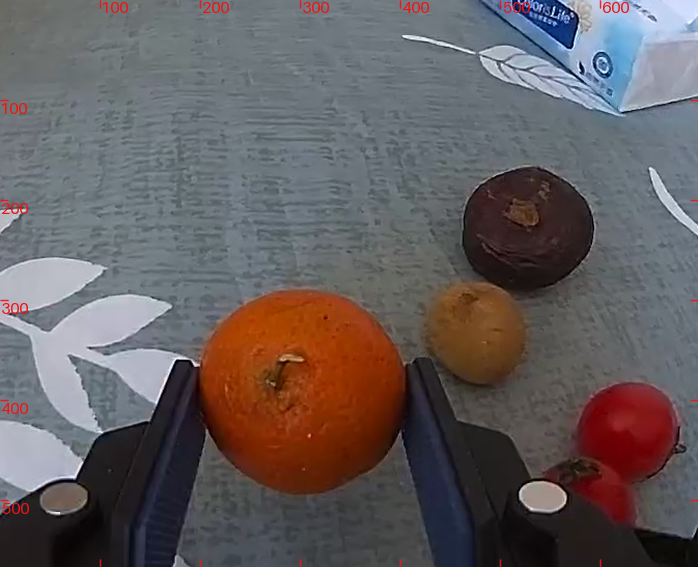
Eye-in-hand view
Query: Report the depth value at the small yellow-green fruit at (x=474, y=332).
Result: 6.4 inches
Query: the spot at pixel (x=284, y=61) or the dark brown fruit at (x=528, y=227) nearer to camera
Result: the dark brown fruit at (x=528, y=227)
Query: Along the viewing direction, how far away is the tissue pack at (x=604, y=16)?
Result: 10.4 inches
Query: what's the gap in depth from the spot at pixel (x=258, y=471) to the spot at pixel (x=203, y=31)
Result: 6.0 inches
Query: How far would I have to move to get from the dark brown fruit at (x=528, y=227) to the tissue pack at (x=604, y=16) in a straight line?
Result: 5.6 inches
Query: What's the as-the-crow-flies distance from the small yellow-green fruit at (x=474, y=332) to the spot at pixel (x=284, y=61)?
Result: 6.1 inches
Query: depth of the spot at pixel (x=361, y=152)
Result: 9.0 inches
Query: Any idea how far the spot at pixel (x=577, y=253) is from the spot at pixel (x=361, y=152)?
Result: 3.4 inches
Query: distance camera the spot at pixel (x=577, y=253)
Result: 7.6 inches
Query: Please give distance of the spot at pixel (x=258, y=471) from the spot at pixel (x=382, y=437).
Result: 0.9 inches
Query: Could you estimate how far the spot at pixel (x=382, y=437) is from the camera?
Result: 4.4 inches
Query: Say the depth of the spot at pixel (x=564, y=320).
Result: 7.8 inches
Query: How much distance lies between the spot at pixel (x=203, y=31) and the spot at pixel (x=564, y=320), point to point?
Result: 7.7 inches
